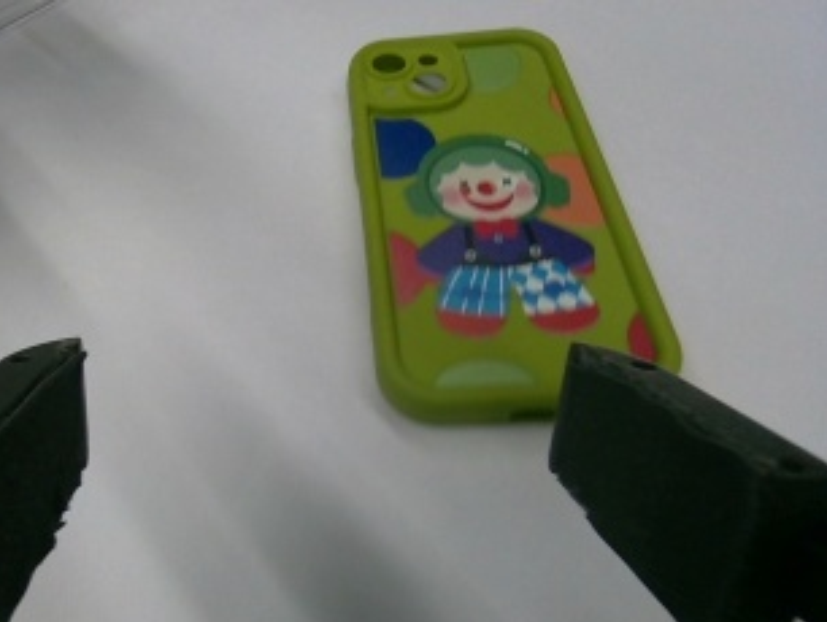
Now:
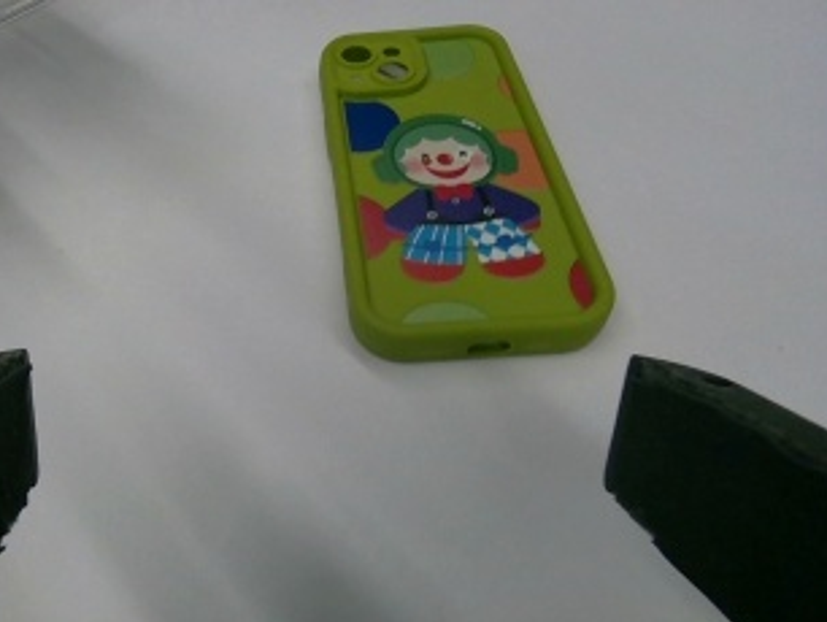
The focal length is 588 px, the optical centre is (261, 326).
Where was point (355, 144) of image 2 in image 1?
[385, 169]
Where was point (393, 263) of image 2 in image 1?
[426, 313]
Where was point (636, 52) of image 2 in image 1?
[707, 59]
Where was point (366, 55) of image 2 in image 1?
[399, 64]
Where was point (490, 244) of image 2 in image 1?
[537, 292]
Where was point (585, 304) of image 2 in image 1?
hidden
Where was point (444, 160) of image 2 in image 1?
[485, 190]
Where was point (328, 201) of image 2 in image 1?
[355, 232]
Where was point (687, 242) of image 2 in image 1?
[767, 289]
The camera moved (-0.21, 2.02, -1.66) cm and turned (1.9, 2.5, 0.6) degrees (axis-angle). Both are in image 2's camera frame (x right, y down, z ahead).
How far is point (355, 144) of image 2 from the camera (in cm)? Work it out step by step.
Same point in image 1: (385, 169)
Lens distortion: small
With the camera's turn undone = (385, 169) rotated by (-1.9, -2.5, -0.6) degrees = (356, 190)
Parallax in y = 190 − 144 = 46 px
Pixels from centre = 190 − 326 = -136 px
Depth = (focal length × move down − pixels from centre × move ahead) / parallax = (588 × 2.02 − (-136) × (-1.66)) / 46 = (1187.76 − 225.76) / 46 = 962 / 46 = 20.9 cm
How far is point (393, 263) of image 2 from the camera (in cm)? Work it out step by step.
Same point in image 1: (426, 313)
Lens distortion: small
With the camera's turn undone = (426, 313) rotated by (-1.9, -2.5, -0.6) degrees = (399, 331)
Parallax in y = 331 − 263 = 68 px
Pixels from centre = 331 − 326 = 5 px
Depth = (focal length × move down − pixels from centre × move ahead) / parallax = (588 × 2.02 − 5 × (-1.66)) / 68 = (1187.76 − (-8.3)) / 68 = 1196.06 / 68 = 17.6 cm
